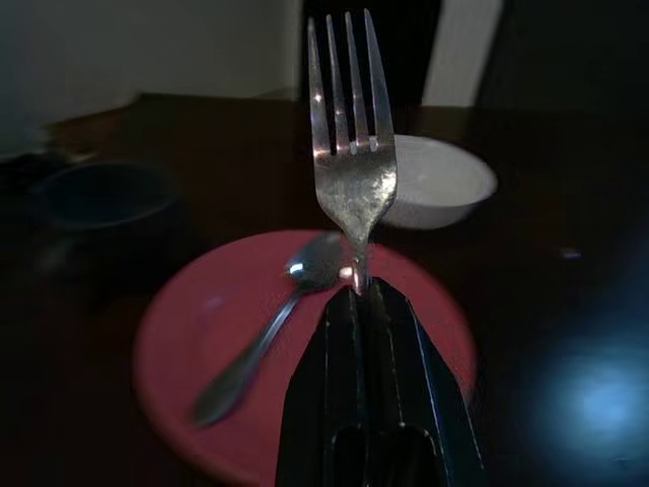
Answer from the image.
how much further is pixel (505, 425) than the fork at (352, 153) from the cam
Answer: 11.6cm
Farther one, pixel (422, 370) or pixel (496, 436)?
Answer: pixel (496, 436)
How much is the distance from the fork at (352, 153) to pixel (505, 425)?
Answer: 20.1cm
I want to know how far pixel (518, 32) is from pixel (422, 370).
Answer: 109.2cm
